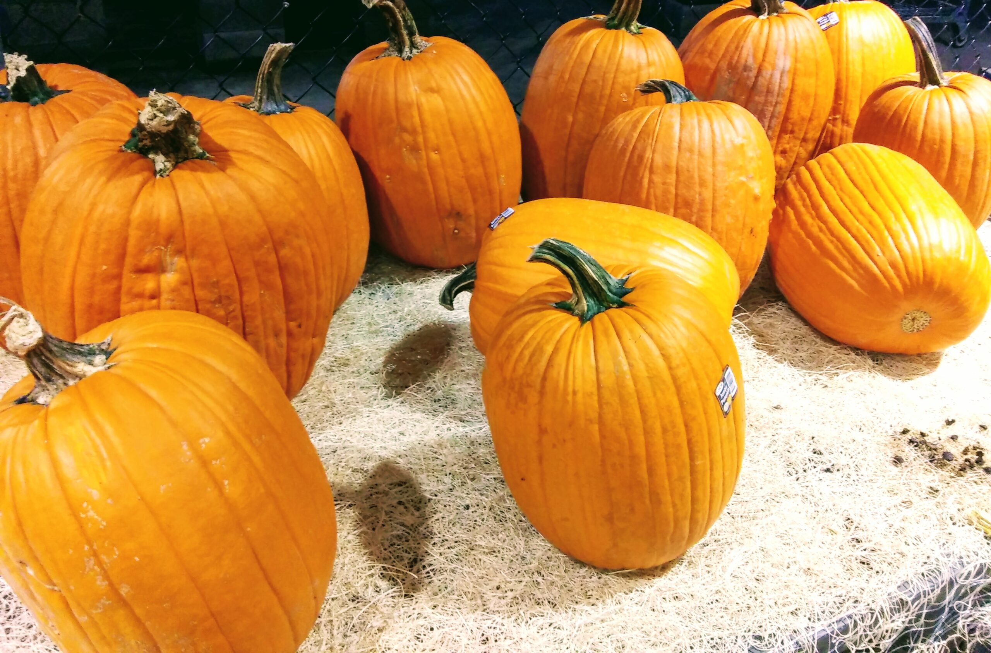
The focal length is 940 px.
[request] Which is farther out, point x=918, y=186 or the pumpkin stem at x=582, y=279?
[reply] Point x=918, y=186.
[request] What's the distance from my viewpoint to the tall ribbed pumpkin at x=616, y=409? Report lengths in cm.
[reply] About 91.7 cm.
[request] Guess how far point x=449, y=420 is from the lens. Report lengths in cm.
[reply] About 127.5 cm.
[request] What is the depth value of point x=595, y=484? Report lengths in cm.
[reply] About 94.6 cm.
[request] From the camera's point of view, is point x=331, y=163 more than 90 cm away? Write 1 for yes and 0 for no.
[reply] 1
[request] The pumpkin stem at x=582, y=279 and the tall ribbed pumpkin at x=616, y=409: distance? Report lengths in cm.
[reply] About 13.8 cm.
